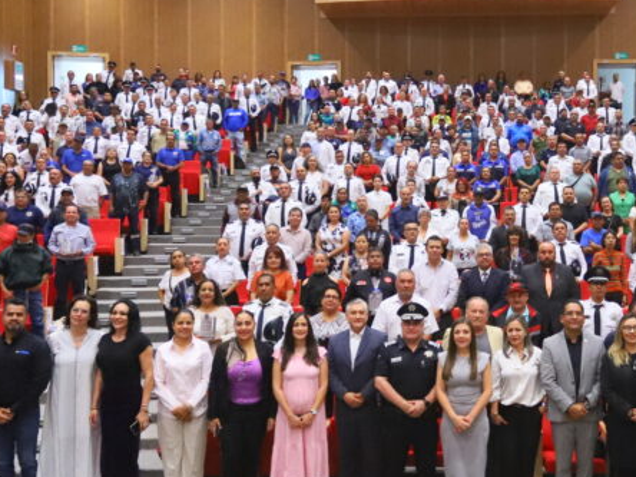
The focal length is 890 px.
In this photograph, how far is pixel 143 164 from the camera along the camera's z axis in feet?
39.1

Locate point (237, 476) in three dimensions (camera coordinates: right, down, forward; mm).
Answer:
(-476, 1475, 5690)

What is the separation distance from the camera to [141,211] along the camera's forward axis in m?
11.0

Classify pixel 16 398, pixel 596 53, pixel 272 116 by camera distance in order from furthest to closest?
pixel 596 53, pixel 272 116, pixel 16 398

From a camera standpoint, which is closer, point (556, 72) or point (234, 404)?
point (234, 404)

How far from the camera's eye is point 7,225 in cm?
934

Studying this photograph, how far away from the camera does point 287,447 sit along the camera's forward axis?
572 cm

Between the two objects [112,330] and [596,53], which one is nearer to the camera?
[112,330]

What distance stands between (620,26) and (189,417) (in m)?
17.8

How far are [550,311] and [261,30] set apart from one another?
1628 centimetres

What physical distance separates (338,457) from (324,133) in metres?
8.02

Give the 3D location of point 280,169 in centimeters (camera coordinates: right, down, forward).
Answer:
(-44, -88, 1146)

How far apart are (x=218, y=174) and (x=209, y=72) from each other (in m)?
8.11

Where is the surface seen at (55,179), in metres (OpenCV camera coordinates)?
(-2.77, -0.64, 10.08)

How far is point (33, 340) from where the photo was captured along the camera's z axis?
572 cm

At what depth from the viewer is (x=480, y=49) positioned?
71.0ft

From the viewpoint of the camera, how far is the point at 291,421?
5.63m

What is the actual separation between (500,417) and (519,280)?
184 centimetres

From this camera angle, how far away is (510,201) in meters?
11.2

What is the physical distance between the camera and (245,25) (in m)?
21.8

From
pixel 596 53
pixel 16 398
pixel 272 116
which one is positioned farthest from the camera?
pixel 596 53

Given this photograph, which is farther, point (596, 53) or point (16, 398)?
point (596, 53)

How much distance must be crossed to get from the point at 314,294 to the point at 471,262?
1.81 meters
